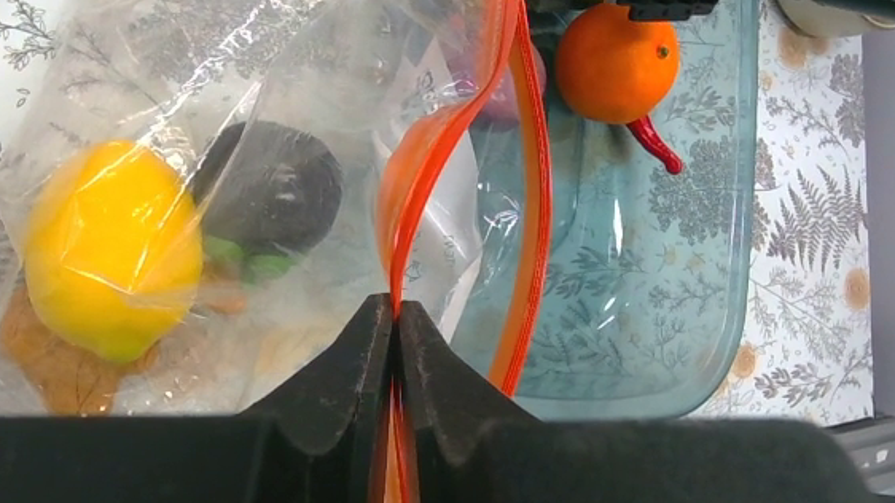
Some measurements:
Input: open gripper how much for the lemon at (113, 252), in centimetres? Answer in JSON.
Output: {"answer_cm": 7.2}
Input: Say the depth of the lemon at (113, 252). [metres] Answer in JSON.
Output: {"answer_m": 0.234}
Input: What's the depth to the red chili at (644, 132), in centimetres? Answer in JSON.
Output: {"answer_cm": 43.4}
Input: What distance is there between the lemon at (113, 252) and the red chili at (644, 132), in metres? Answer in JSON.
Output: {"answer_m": 0.351}
